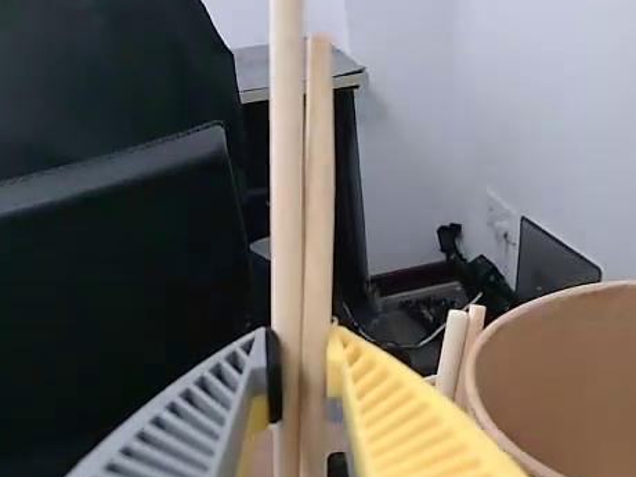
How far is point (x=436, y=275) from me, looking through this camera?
1.93 meters
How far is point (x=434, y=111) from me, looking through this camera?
1.65 meters
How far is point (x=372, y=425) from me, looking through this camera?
0.10 meters
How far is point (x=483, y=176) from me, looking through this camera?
1.59 meters
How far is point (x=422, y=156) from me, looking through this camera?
1.72 meters
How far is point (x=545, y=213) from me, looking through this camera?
1.34 meters
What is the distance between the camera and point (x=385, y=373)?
0.11 meters
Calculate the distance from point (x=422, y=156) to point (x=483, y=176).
0.20 meters
